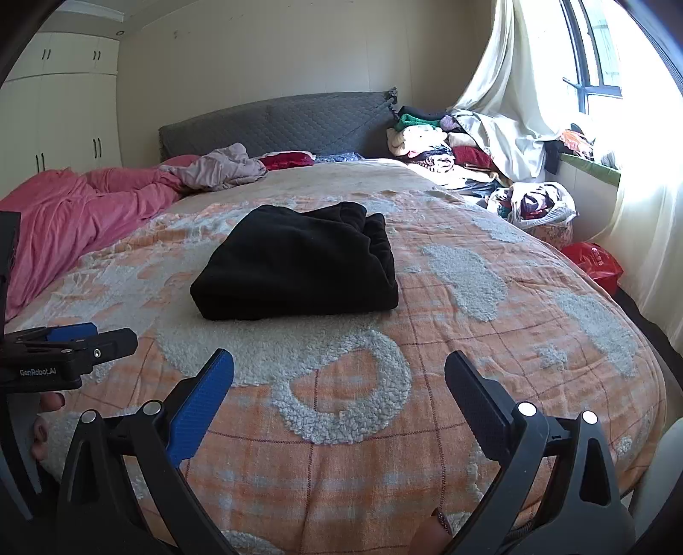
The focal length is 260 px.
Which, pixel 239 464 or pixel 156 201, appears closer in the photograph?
pixel 239 464

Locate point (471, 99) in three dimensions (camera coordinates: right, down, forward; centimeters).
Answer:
(97.0, -133.1, 140.9)

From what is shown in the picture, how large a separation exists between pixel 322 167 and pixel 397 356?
4.726 ft

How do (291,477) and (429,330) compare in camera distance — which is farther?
(429,330)

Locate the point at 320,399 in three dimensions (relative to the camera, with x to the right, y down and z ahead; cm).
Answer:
(-1.3, 8.1, 16.4)

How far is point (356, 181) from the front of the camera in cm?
91.7

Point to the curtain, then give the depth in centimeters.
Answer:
[516,111], 130.3 centimeters

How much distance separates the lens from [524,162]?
128.8 cm

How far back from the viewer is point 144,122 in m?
1.758

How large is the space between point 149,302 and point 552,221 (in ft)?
5.118

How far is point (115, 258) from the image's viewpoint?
415 mm

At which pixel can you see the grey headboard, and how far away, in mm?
[281, 124], 1824 mm

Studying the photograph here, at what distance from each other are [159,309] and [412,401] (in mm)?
283

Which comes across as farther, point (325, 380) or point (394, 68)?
point (394, 68)

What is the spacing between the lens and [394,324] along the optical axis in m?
0.219

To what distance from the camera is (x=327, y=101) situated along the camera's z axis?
70.07 inches

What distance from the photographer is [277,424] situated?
14.8 centimetres

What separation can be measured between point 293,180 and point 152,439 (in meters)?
1.166

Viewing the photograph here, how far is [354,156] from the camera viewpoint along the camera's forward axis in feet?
5.939
